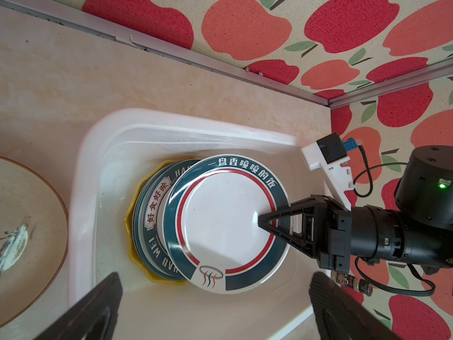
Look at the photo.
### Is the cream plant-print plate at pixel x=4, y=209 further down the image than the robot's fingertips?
no

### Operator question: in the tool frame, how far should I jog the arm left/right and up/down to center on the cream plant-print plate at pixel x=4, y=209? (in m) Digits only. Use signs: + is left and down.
+0.25, +0.05

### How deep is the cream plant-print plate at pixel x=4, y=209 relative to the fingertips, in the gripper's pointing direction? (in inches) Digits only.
5

